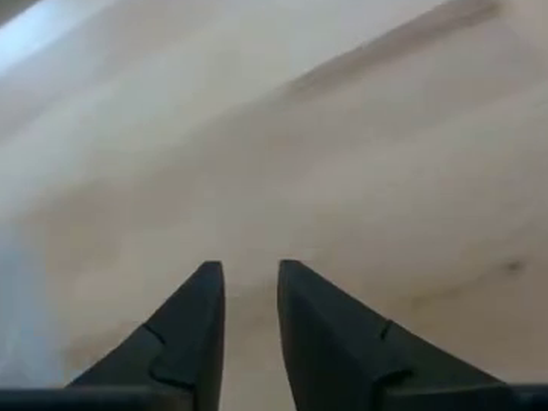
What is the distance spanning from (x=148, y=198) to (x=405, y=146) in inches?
4.45

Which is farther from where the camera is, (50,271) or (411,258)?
(50,271)

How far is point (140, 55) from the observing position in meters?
0.241

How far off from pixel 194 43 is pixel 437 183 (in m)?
0.127

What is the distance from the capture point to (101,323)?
0.220 metres

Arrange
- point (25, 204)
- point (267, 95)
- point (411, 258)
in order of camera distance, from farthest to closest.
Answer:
point (25, 204) > point (267, 95) > point (411, 258)

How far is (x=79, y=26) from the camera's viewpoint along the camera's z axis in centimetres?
25.8

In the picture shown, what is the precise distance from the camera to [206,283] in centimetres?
9.1

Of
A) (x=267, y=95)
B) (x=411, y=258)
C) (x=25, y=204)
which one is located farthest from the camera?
(x=25, y=204)

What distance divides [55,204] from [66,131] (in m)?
0.039

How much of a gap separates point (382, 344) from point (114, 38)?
0.749 feet

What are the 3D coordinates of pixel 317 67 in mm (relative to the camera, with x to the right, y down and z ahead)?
(17, -58, 210)

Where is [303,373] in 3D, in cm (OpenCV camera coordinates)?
(0.5, 3.0, 9.0)

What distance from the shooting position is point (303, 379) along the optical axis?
0.295 feet

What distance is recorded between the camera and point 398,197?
0.191 meters

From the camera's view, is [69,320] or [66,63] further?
[66,63]

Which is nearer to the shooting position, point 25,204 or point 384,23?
point 384,23

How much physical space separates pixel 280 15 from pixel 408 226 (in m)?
0.107

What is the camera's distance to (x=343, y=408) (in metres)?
0.073

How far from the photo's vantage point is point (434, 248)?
0.183m

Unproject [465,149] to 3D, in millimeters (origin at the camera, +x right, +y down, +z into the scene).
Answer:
(68, -20, 187)

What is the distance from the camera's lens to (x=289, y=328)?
9.7cm

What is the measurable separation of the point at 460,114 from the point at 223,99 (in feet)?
0.319
